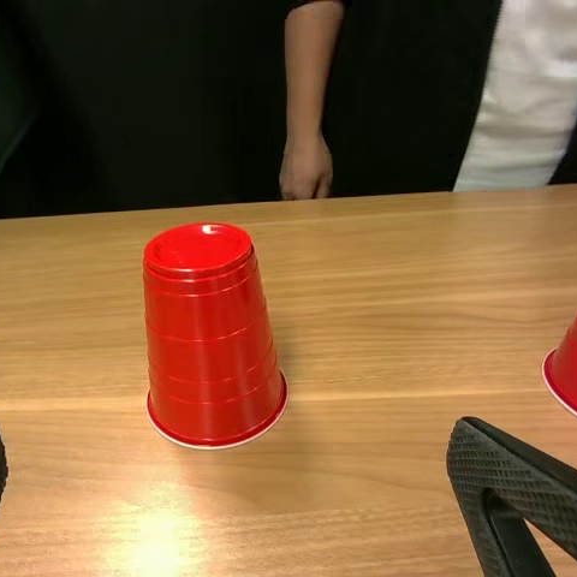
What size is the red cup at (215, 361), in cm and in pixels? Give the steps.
Real size ≈ 13.4 cm
Edge pixels: (211, 224), (219, 448)
Size in pixels = √((219 − 211)² + (448 − 224)²) = 224 px
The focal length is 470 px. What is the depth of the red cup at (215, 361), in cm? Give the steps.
Distance from the camera = focal length × real size ÷ size in pixels = 470 × 13.4 ÷ 224 = 28.1 cm
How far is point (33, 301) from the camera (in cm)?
44.8
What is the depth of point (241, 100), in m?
0.656
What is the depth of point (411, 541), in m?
0.224
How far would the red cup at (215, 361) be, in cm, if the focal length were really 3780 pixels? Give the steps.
Distance from the camera = focal length × real size ÷ size in pixels = 3780 × 13.4 ÷ 224 = 226.1 cm
